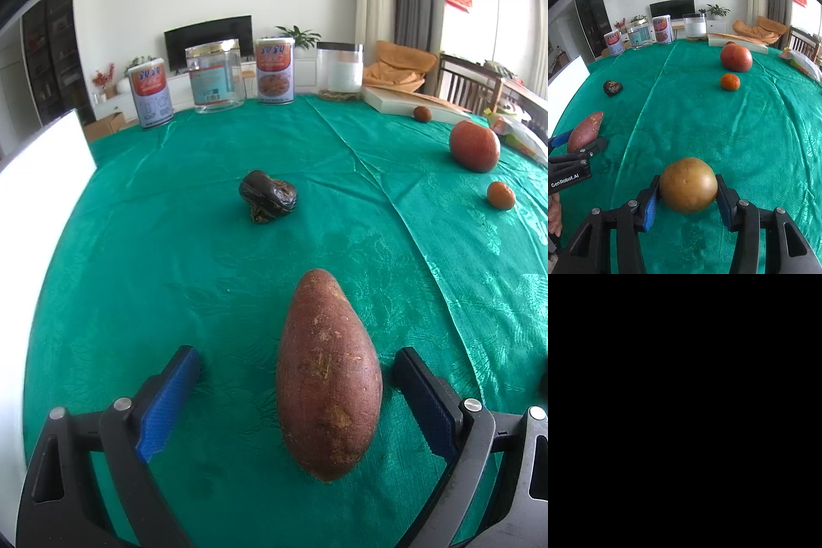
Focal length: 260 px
Give the depth of the green tablecloth at (x=213, y=261) relative to the camera. (in mm)
Estimated at 155 millimeters.
How far into the scene is the long reddish sweet potato at (x=327, y=379), counting from the camera? (in mm)
71 millimeters from the camera.
How far back from the surface at (x=218, y=333) is the surface at (x=189, y=120) along the optical axis? (in mm)
Close to 221 millimeters.
Compared to the surface at (x=488, y=241), how much farther from the lens is the white box at (x=403, y=103)? (in mm)
The gap is 168 millimeters.
What is the distance between the green tablecloth at (x=213, y=261) and the white box at (x=403, y=103), measured point to point? (in mm)
Close to 400 millimeters.
